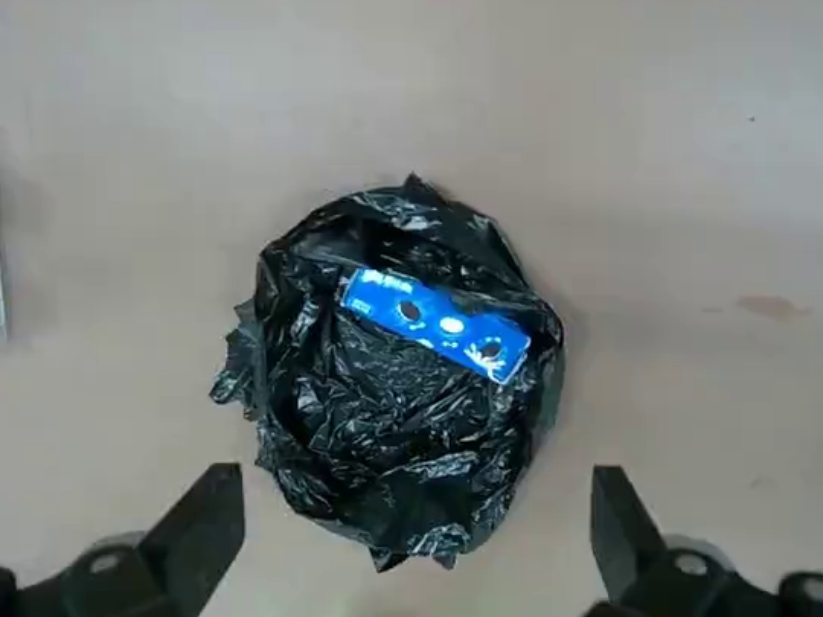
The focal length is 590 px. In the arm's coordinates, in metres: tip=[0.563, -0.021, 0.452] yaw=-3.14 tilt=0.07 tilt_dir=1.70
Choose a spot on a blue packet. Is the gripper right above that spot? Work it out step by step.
Blue packet: pixel (436, 325)
Going straight down, the gripper lands at: (446, 256)
Gap right in the image ≈ -0.009 m
Gap up in the image ≈ -0.068 m
Image right, in the arm's axes = (cos(yaw), sin(yaw)) = (cos(-3.14), sin(-3.14)) = (-1.000, -0.002)
Image up, in the arm's axes = (-sin(yaw), cos(yaw)) = (0.002, -1.000)
Move = gap right × image right + gap up × image up = -0.009 × (-1.000, -0.002) + (-0.068) × (0.002, -1.000) = (0.009, 0.068) m
New position = tip + move = (0.563, -0.021) + (0.009, 0.068) = (0.572, 0.047) m
Distance to move = √(0.009² + 0.068²) = 0.069 m
Lined up (within 0.02 m)? 0.069 ≥ 0.02, so no
